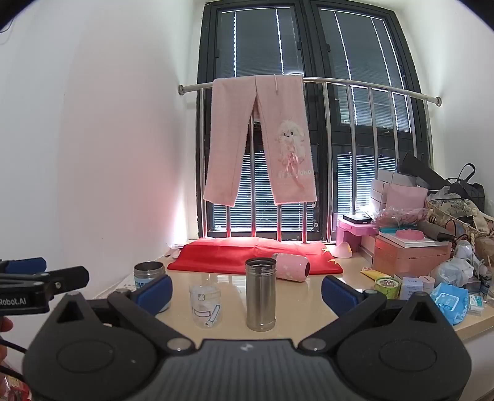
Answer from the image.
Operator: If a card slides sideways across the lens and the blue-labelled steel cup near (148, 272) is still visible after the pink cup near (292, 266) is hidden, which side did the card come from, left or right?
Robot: right
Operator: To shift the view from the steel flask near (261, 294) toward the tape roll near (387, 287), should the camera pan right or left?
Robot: right
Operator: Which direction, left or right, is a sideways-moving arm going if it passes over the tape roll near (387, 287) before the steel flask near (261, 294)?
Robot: left
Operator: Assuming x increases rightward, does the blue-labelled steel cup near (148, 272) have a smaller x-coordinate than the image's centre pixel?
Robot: yes
